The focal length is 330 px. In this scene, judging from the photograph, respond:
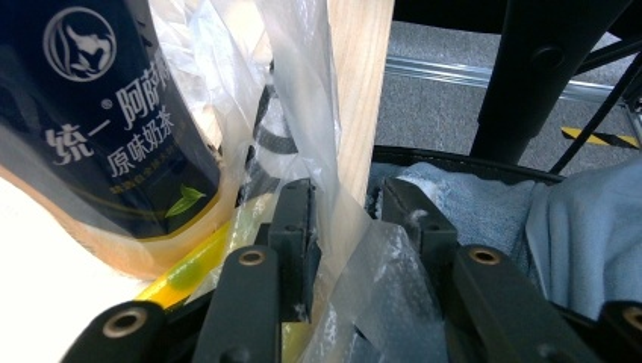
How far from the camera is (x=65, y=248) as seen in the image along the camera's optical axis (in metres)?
0.138

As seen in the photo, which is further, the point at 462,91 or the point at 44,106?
the point at 462,91

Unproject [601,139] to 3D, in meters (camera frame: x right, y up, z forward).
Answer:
(0.822, 0.122, 0.955)

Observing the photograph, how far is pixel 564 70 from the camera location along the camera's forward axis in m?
0.286

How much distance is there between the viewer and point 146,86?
0.075m

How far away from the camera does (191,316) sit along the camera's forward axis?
0.066 meters

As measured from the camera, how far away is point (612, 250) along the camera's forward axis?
0.158m

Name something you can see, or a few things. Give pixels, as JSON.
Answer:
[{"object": "bag film", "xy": [336, 204]}]

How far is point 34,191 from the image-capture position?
80 millimetres

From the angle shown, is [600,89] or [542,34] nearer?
[542,34]

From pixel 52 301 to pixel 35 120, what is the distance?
10.3cm

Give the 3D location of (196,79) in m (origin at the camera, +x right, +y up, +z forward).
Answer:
(-0.070, 0.057, 0.184)

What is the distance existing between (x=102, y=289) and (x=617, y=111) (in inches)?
53.91

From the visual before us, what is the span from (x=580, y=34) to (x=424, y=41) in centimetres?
95.7

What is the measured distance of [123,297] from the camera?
129 millimetres

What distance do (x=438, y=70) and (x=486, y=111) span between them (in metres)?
0.787

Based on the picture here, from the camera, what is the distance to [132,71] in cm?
6.9

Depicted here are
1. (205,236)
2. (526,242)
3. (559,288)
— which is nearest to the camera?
(205,236)
